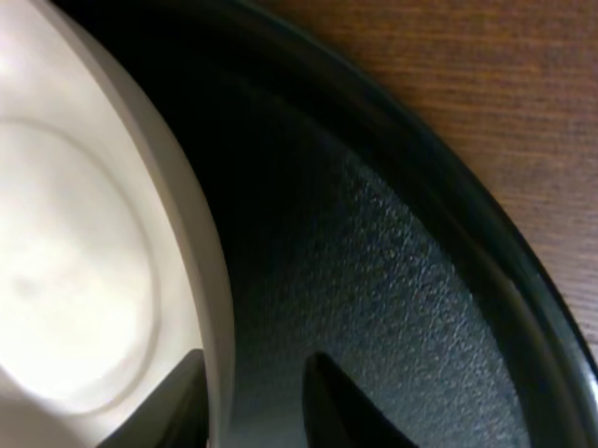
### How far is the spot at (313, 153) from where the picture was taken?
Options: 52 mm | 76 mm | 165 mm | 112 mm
112 mm

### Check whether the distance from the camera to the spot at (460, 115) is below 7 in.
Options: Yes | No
Yes

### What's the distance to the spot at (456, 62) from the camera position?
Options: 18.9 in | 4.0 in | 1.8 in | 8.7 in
4.0 in

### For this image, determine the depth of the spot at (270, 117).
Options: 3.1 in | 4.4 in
4.4 in

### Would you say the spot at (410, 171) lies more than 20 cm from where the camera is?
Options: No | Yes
No

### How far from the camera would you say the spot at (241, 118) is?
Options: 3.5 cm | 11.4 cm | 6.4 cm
11.4 cm

